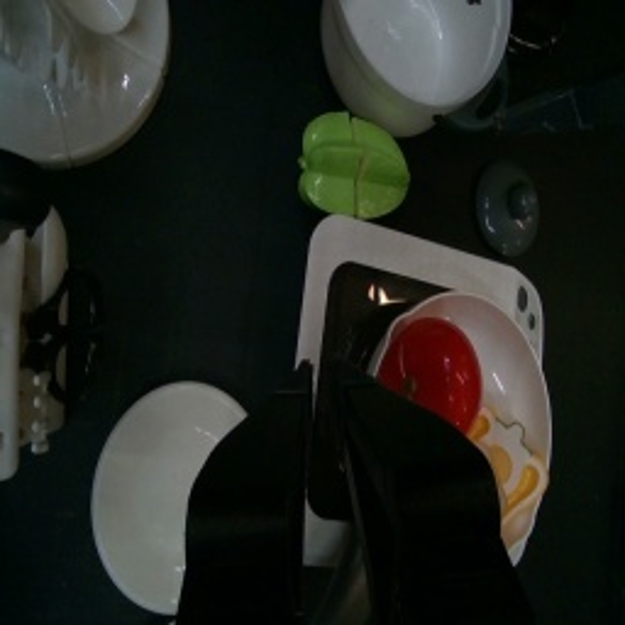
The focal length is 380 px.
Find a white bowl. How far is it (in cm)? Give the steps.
Pixel: (399, 67)
Endpoints: (328, 68), (494, 68)
Size in the image = 494 − 328 = 166 px
Physical size ≈ 10.6 cm
Depth = focal length × physical size ÷ size in the image = 380 × 10.6 ÷ 166 = 24.3 cm
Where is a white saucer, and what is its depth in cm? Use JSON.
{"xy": [147, 467], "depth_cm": 21.9}
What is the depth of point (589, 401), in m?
0.308
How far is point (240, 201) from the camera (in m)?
0.246
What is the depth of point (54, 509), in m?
0.215
